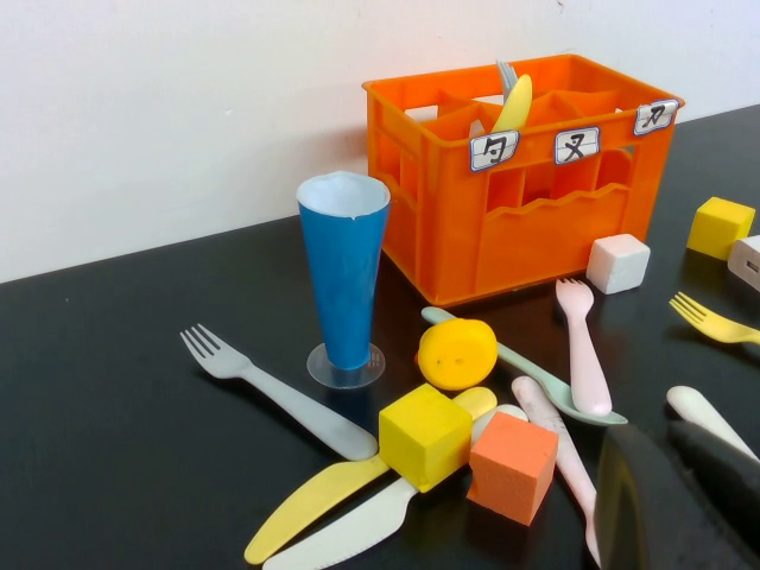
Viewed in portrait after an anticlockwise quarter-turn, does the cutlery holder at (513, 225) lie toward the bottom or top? Top
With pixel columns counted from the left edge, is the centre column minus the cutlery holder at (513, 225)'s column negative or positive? Negative
